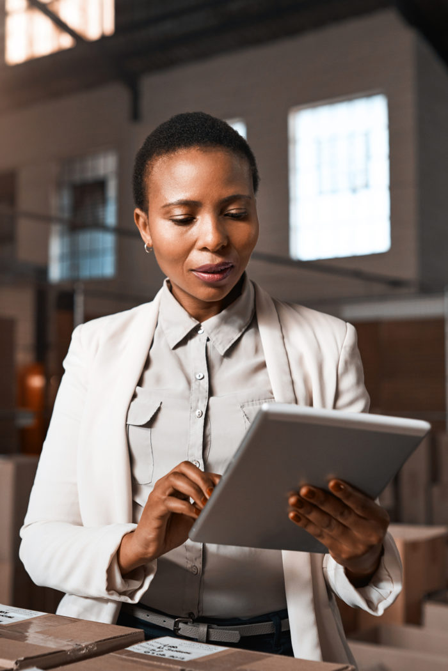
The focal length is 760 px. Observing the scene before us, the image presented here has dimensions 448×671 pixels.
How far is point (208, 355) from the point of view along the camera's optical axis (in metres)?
1.09

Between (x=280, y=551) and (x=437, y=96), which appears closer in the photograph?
(x=280, y=551)

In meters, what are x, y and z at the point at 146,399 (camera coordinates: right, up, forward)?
(-0.11, -0.09, 1.07)

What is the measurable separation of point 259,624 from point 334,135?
6.87m

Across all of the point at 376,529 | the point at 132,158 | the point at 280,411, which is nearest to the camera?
the point at 280,411

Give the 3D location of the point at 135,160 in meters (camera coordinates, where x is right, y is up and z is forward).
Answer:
(-0.14, 0.27, 1.17)

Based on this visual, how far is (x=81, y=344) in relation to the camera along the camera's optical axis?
1134mm

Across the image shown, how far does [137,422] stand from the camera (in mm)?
1056

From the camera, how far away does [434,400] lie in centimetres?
604

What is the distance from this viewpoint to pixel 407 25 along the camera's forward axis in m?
7.11

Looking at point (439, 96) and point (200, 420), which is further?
point (439, 96)

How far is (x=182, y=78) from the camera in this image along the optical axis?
852 cm

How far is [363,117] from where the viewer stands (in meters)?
7.32

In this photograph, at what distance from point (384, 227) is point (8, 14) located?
4515 mm

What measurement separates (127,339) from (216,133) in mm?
326

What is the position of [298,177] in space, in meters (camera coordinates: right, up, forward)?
(0.74, 1.57, 7.56)

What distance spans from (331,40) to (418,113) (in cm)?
130

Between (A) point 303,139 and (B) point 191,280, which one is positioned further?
(A) point 303,139

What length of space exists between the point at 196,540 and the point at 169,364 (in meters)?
0.31

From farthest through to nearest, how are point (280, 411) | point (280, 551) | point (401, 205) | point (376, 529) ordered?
1. point (401, 205)
2. point (280, 551)
3. point (376, 529)
4. point (280, 411)

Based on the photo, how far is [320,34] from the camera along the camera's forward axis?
7719 millimetres

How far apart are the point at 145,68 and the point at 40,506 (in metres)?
8.38

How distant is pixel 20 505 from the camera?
2404 millimetres
